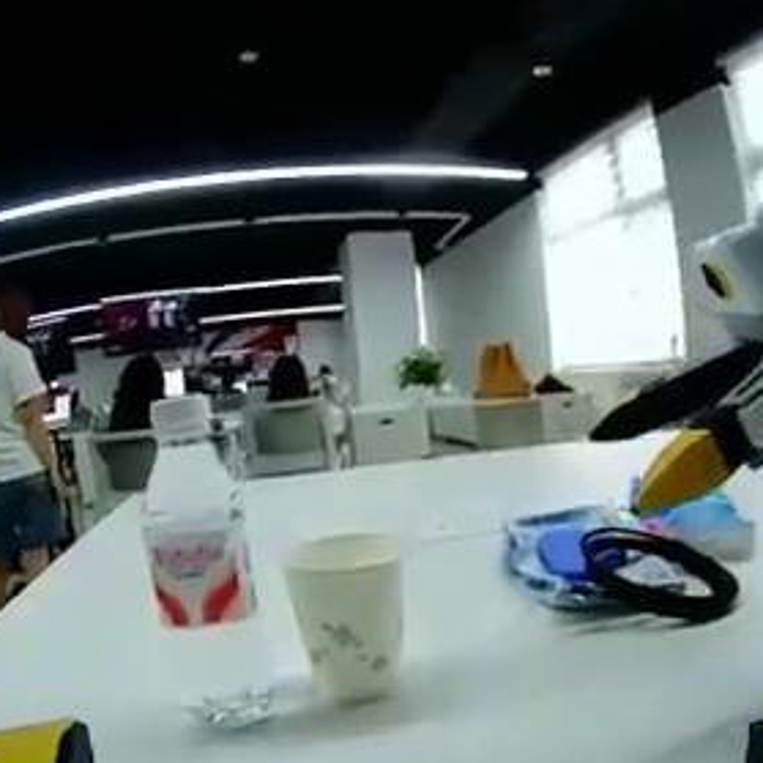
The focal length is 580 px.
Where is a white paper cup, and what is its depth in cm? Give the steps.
Position in the image: (343, 578)
Endpoints: (299, 618), (400, 618)
Apparent size = 400 - 299 = 101 px
True size ≈ 5.6 cm
Depth = focal length · true size / apparent size = 580 · 5.6 / 101 = 32.2 cm
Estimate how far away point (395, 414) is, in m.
3.25
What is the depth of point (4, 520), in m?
1.82
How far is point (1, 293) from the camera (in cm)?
177.0
